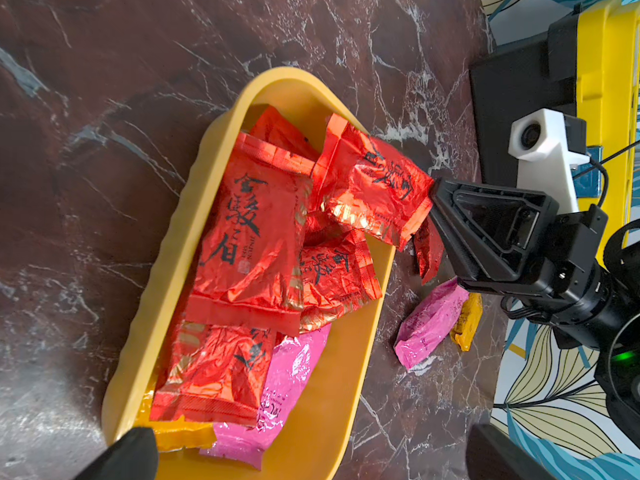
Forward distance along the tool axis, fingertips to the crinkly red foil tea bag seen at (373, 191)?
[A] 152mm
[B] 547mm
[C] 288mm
[A] 152mm
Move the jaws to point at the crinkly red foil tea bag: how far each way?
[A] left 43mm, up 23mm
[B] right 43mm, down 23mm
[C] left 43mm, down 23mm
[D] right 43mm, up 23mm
[D] right 43mm, up 23mm
